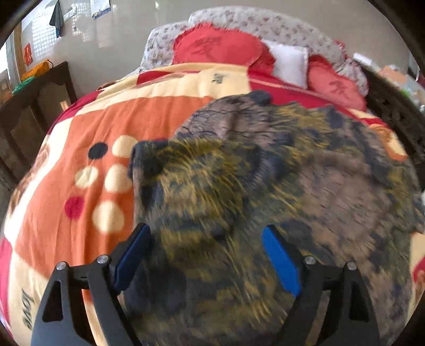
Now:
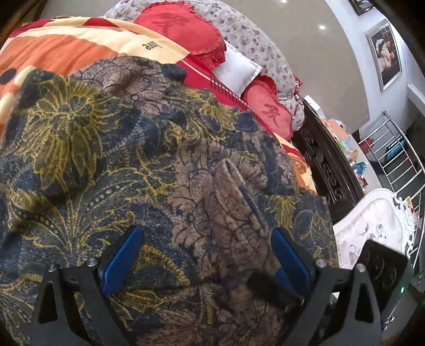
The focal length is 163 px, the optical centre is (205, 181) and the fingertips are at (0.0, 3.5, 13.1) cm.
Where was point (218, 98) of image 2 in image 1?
[301, 103]
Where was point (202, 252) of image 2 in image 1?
[337, 246]
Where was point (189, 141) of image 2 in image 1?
[306, 157]
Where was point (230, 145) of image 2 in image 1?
[334, 146]
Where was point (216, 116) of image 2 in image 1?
[313, 125]
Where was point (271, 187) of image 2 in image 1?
[374, 172]
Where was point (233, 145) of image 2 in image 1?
[336, 145]
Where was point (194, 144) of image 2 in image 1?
[309, 158]
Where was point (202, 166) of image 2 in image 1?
[321, 174]
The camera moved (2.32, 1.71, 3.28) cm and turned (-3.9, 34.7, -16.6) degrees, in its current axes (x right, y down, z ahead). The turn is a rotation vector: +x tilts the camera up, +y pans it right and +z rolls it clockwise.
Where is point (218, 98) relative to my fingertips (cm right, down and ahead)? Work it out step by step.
In image 1: (301, 103)
Lens distortion: too large to triangulate
Estimated depth ≈ 23.7 cm
Right of the camera ≈ 2.1 cm
Down from the camera ≈ -13.3 cm
Offset = (right, down, depth) - fingertips = (2.1, -13.3, 23.7) - (0.0, 3.5, 13.1) = (2.1, -16.8, 10.6) cm
Between the fingers? no
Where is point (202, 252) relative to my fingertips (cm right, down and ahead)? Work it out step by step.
In image 1: (337, 246)
Lens distortion: too large to triangulate
Estimated depth ≈ 12.4 cm
Right of the camera ≈ -0.3 cm
Down from the camera ≈ 5.8 cm
Offset = (right, down, depth) - fingertips = (-0.3, 5.8, 12.4) - (0.0, 3.5, 13.1) = (-0.3, 2.3, -0.7) cm
Between the fingers? no
